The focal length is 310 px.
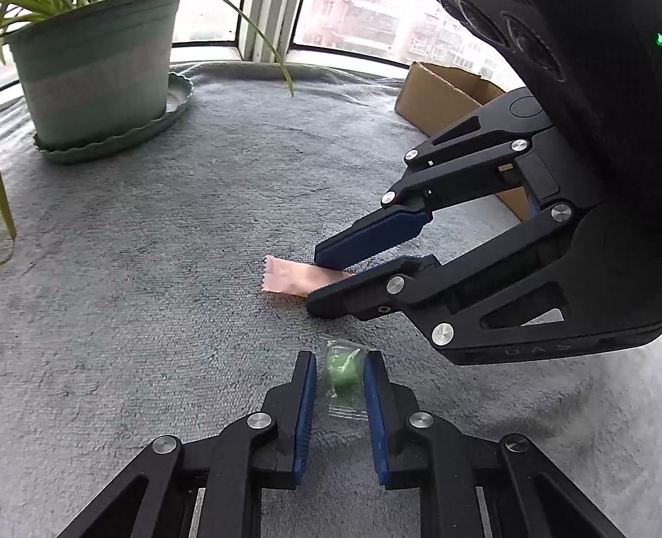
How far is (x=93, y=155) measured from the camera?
0.538ft

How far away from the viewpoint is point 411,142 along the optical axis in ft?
0.89

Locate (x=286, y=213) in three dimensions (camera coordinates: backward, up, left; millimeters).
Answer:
(-177, 32, 25)

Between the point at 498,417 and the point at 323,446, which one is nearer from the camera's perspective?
the point at 323,446

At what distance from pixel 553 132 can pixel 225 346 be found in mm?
151

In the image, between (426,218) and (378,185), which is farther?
(378,185)

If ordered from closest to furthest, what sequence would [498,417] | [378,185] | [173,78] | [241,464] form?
1. [241,464]
2. [498,417]
3. [378,185]
4. [173,78]

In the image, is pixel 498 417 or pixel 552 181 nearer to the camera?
pixel 552 181

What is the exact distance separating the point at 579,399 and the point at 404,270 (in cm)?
16.4

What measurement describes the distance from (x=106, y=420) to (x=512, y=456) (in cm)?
13.9

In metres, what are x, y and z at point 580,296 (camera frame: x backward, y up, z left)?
(-0.058, -0.006, -0.061)

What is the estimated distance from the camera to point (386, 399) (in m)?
0.09

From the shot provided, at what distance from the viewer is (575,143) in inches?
2.60

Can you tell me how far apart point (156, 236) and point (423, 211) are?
0.13m

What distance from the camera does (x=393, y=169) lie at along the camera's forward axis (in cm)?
23.2

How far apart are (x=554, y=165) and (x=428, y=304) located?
6.3cm

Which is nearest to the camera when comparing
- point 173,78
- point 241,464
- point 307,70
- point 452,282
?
point 241,464

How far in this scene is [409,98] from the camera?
0.929 ft

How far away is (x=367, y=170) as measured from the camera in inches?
8.75

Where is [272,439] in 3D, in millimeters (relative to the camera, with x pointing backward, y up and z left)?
(-73, -45, 16)

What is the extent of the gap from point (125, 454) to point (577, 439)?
237 mm

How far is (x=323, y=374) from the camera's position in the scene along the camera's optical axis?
0.413 ft

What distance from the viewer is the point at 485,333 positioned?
0.07 meters
